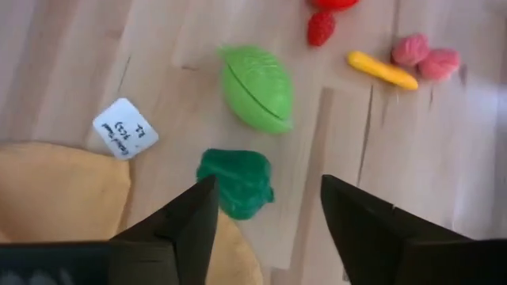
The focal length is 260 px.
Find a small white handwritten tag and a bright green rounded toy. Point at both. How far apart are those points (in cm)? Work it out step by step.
Small white handwritten tag: at (127, 133), depth ≈ 20.5 cm
Bright green rounded toy: at (257, 84), depth ≈ 17.1 cm
Offset across the image ≈ 10.7 cm
Depth offset = 20.5 - 17.1 = 3.4 cm
Total distance = sqrt(offset across the image^2 + depth offset^2) = sqrt(10.7^2 + 3.4^2) = 11.2 cm
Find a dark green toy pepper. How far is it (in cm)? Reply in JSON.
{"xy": [240, 167], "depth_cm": 17.4}
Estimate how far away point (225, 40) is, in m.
0.221
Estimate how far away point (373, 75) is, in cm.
22.6
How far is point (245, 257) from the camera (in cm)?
19.6
